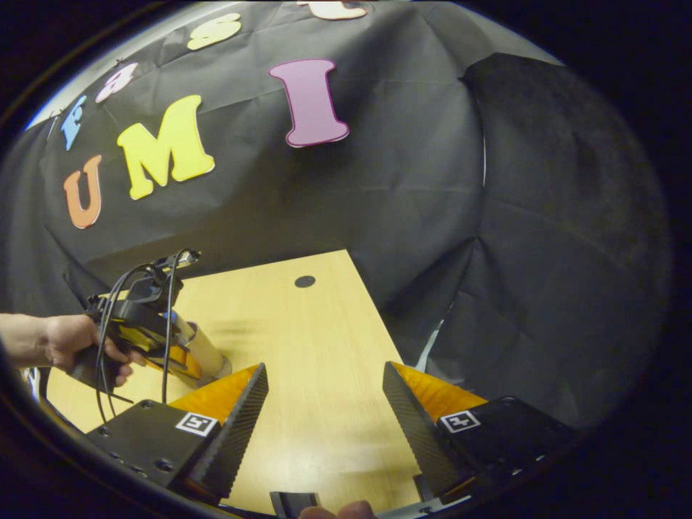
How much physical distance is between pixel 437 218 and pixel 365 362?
50.0cm

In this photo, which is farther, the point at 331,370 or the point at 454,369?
the point at 454,369

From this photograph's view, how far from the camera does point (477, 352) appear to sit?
0.689m

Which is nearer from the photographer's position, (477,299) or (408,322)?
(477,299)

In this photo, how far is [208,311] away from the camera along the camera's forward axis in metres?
0.494

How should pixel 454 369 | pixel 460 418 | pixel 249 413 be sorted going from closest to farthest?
pixel 460 418
pixel 249 413
pixel 454 369

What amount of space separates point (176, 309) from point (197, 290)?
0.103 meters

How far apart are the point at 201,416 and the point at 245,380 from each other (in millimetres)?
53

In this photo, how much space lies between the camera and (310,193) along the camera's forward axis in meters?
0.609

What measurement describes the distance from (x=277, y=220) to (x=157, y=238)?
16.82 inches

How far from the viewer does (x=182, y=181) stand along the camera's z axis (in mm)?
514

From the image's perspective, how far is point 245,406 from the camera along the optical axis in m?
0.087

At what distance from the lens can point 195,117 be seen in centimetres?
41.8

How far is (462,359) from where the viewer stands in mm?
769

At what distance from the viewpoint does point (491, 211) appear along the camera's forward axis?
56.3 cm

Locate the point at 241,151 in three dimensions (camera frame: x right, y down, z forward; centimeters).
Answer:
(-27.1, -33.1, 50.7)

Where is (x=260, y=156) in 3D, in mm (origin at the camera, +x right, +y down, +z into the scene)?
(-218, -311, 524)

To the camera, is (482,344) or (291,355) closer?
(291,355)

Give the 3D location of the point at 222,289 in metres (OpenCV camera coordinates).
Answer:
(-0.352, 0.096, 0.588)

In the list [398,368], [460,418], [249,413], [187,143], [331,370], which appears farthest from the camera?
[187,143]

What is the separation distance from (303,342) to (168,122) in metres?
0.772

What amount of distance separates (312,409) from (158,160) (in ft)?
2.651

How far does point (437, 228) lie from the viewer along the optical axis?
0.653 meters
